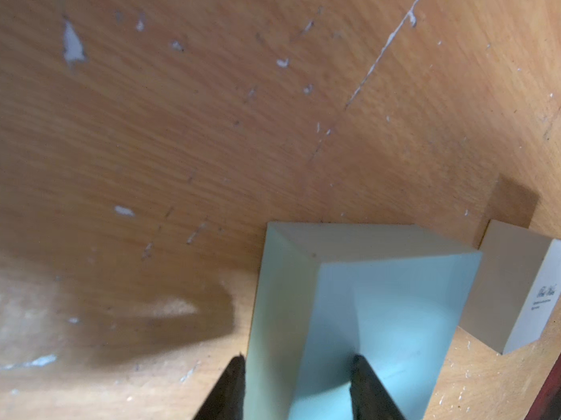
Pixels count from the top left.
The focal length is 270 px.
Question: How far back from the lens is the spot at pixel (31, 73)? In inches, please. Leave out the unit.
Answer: 2.4

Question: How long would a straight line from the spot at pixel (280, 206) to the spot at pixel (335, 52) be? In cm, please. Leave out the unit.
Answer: 5.6

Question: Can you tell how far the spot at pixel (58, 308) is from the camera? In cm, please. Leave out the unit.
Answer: 7.8

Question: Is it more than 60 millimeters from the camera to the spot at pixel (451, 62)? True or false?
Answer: true

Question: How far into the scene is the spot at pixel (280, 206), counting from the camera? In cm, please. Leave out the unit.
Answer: 10.3

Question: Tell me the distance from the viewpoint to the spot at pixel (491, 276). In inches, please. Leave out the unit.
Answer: 7.3

